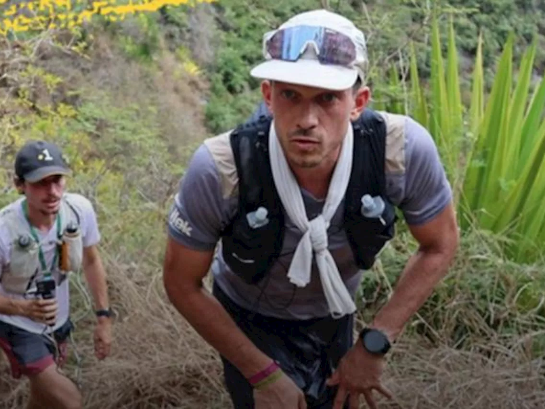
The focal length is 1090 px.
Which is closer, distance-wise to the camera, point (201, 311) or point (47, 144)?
point (201, 311)

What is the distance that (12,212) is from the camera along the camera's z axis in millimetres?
4077

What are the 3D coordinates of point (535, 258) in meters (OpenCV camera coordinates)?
(1.17, 0.24, 4.84)

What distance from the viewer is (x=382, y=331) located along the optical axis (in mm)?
2821

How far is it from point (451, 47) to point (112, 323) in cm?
224

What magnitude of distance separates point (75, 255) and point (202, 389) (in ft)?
2.38

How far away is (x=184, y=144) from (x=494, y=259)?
4.89 meters

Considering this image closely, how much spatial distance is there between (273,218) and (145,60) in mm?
8089

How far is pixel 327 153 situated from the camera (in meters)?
2.57

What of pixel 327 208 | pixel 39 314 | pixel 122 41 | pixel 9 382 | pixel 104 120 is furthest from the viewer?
pixel 122 41

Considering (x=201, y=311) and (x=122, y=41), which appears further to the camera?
(x=122, y=41)

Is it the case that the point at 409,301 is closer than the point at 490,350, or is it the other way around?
the point at 409,301

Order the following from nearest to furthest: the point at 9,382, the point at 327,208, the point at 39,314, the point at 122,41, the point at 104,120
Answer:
the point at 327,208
the point at 39,314
the point at 9,382
the point at 104,120
the point at 122,41

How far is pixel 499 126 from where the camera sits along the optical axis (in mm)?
5192

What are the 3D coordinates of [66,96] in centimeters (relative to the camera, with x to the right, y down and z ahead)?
(-178, -93, 947)

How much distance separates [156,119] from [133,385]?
5283 mm

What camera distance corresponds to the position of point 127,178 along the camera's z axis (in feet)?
21.3

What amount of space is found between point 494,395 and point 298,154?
65.4 inches

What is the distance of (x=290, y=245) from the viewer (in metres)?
2.72

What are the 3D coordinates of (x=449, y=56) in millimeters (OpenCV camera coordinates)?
(909, -760, 5630)

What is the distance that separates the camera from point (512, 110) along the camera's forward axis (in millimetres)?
5313

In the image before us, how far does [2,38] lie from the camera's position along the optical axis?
7.78 m

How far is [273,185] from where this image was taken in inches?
103
